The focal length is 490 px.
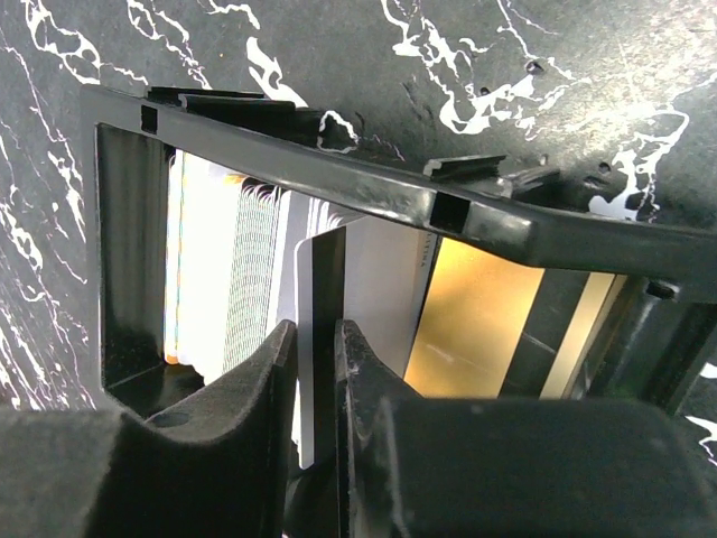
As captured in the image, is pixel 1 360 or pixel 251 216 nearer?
pixel 251 216

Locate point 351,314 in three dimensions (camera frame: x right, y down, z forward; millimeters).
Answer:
(-2, 14, 151)

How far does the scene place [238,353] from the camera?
0.174 metres

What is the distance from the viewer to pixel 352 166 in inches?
4.25

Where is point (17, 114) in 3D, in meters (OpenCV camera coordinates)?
(-0.232, -0.105, 0.319)

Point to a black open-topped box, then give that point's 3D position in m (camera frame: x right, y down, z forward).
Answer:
[403,196], at (0.009, -0.015, 0.103)

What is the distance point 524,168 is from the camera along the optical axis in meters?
0.159

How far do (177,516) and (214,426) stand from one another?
2.2 centimetres

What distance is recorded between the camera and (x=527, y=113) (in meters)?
0.154

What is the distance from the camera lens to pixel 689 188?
0.450ft

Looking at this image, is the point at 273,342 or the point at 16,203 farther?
the point at 16,203

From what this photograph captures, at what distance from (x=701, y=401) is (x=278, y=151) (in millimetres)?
143

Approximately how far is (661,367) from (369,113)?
0.409 feet

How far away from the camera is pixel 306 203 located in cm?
14.4

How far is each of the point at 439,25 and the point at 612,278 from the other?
98 millimetres

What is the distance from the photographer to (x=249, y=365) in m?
0.103

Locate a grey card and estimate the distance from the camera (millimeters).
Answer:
(373, 281), 156 millimeters

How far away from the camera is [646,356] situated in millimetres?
115

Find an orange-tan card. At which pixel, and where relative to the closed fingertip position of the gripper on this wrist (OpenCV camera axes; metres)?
[475,319], offset (0.055, -0.001, 0.024)
